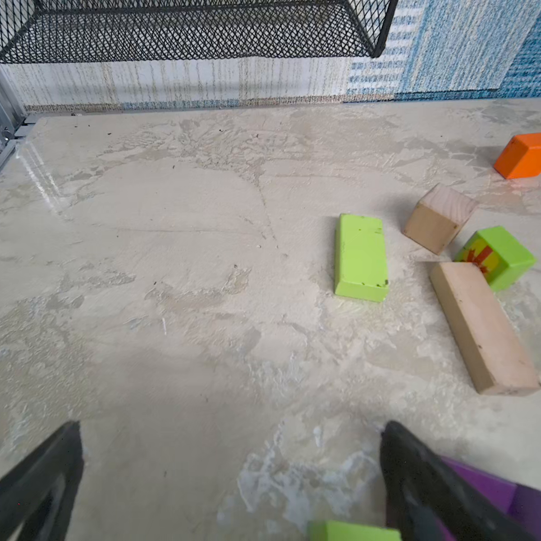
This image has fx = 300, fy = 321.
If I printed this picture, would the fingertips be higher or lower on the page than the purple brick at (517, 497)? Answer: In the picture, the fingertips appear higher than the purple brick at (517, 497).
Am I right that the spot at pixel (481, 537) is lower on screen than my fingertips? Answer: Yes.
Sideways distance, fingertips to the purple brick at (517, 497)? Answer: Looks like 11 centimeters to the right.
